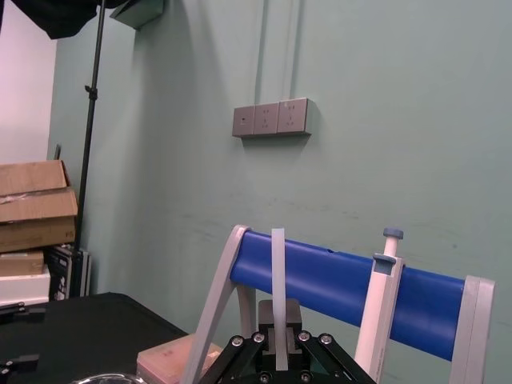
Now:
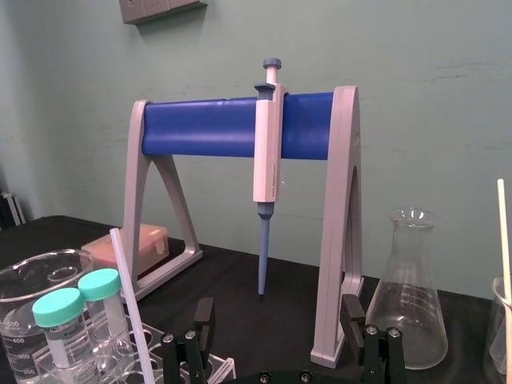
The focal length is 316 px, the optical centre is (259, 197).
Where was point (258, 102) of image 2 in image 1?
[373, 272]
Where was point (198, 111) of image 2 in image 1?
[298, 255]
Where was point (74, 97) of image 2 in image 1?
[170, 184]
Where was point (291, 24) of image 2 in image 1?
[392, 166]
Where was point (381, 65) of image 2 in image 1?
[490, 226]
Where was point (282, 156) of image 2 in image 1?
[391, 337]
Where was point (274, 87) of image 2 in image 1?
[394, 261]
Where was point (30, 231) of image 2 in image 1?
[95, 308]
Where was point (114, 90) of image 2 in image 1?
[206, 187]
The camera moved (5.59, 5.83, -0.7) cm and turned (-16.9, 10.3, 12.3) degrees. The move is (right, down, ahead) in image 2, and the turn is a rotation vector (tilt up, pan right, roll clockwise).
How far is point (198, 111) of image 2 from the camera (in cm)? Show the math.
Same point in image 1: (298, 255)
Lens distortion: small
With the camera's turn undone = (298, 255) rotated by (16.9, -10.3, -12.3) degrees = (242, 158)
Disparity in y = 158 − 111 = 47 px
Pixels from centre = 158 − 197 = -39 px
Depth = (focal length × move down − pixels from centre × move ahead) ÷ disparity = (316 × 5.83 − (-39) × (-0.7)) ÷ 47 = (1842.28 − 27.3) ÷ 47 = 1814.98 ÷ 47 = 38.6 cm
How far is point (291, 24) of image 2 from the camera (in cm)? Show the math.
Same point in image 1: (392, 166)
Lens distortion: small
With the camera's turn undone = (392, 166) rotated by (16.9, -10.3, -12.3) degrees = (318, 48)
Disparity in x = 318 − 291 = 27 px
Pixels from centre = 318 − 259 = 59 px
Depth = (focal length × move right − pixels from centre × move ahead) ÷ disparity = (316 × 5.59 − 59 × (-0.7)) ÷ 27 = (1766.44 − (-41.3)) ÷ 27 = 1807.74 ÷ 27 = 67.0 cm
